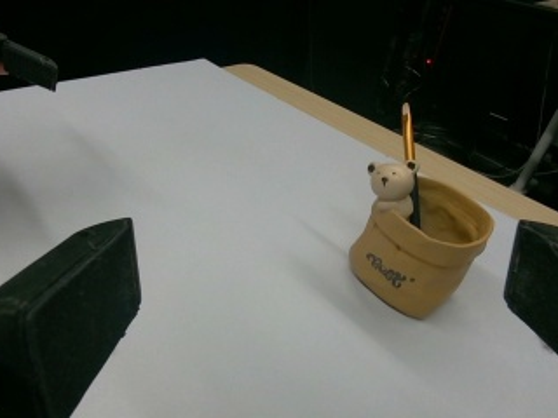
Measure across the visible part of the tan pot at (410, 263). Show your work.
Actual size ≈ 9.4 cm
Edges: (382, 298), (454, 191)
Size in the image = √((454 − 382)² + (298 − 191)²) = 129 px
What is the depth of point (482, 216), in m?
0.258
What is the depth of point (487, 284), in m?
0.309
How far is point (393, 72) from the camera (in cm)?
179.4
